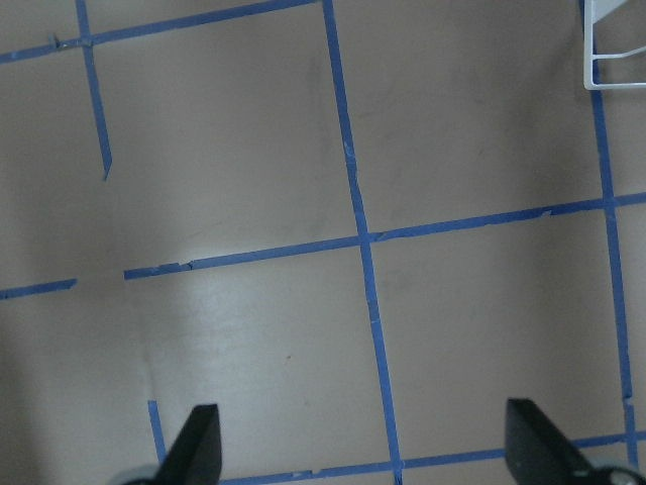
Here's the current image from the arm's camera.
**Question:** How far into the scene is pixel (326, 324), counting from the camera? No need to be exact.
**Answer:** Its depth is about 48 cm.

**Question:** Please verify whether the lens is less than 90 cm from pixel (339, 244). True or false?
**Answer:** True.

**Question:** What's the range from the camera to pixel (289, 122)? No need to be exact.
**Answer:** The camera is 46 cm from pixel (289, 122).

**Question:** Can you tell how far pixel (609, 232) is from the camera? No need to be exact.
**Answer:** Maybe 45 cm.

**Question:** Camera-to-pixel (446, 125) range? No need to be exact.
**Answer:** The depth is 45 cm.

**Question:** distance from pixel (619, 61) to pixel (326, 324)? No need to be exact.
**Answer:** The distance is about 38 cm.

